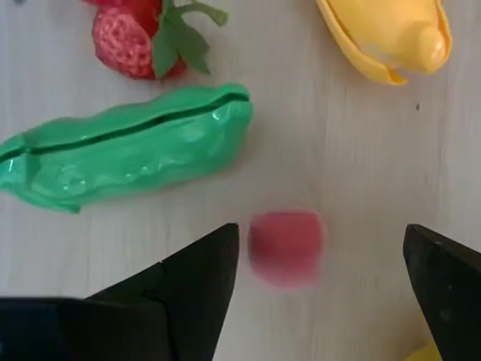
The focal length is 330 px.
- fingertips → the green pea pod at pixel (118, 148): 0.069m.
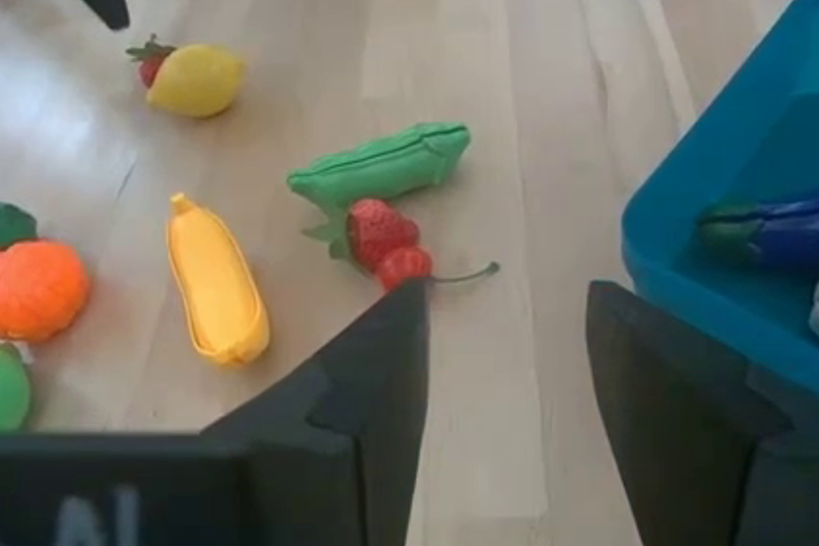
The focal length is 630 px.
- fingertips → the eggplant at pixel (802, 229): 0.194m.
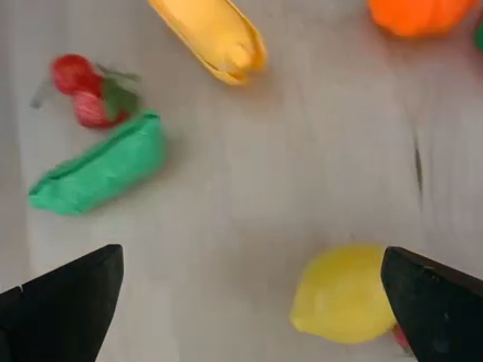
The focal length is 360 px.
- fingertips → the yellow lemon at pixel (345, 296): 0.059m.
